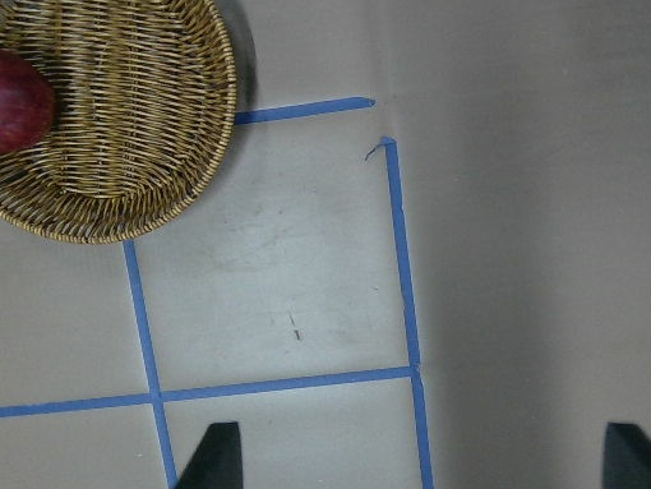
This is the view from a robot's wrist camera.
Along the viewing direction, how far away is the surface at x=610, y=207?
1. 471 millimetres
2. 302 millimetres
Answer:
1
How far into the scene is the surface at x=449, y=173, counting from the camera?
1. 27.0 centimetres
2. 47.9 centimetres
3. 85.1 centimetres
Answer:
2
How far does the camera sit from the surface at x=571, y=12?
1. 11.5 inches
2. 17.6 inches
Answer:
2
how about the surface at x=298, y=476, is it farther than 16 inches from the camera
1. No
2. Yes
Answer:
2
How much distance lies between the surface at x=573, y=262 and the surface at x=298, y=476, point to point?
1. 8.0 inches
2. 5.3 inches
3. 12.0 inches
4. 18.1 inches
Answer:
3
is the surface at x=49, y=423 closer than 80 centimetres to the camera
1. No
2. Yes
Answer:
2
